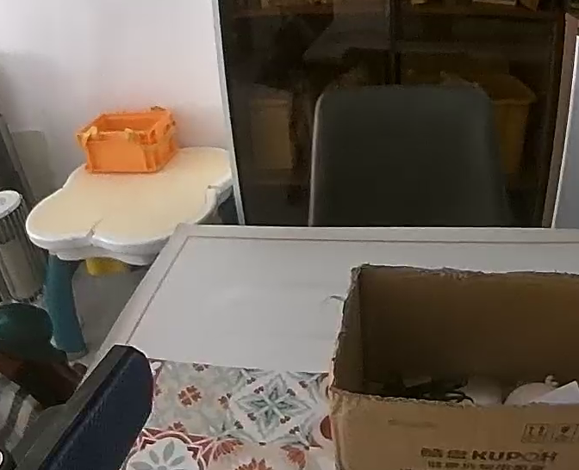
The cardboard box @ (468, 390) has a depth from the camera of 19 inches.
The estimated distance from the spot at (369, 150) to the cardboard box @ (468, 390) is 26 inches.
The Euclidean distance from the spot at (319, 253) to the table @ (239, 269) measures 5 inches.
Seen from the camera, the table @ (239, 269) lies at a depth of 29 inches.
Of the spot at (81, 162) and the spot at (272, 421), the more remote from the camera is the spot at (81, 162).
